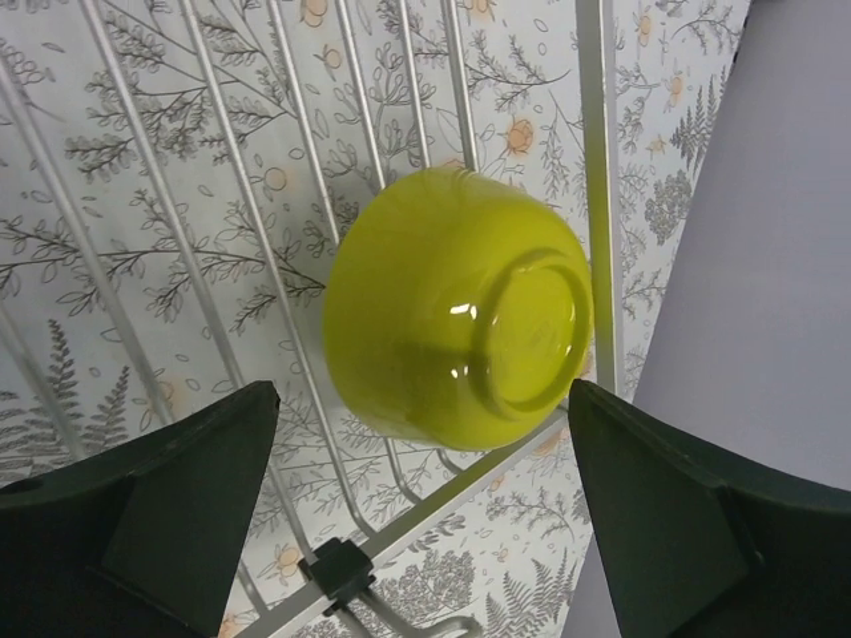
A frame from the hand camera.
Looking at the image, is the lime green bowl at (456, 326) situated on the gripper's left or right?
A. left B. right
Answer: B
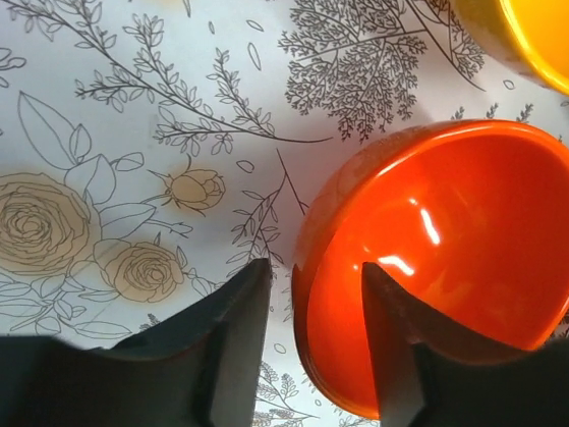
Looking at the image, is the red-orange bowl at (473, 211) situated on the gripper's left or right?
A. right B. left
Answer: A
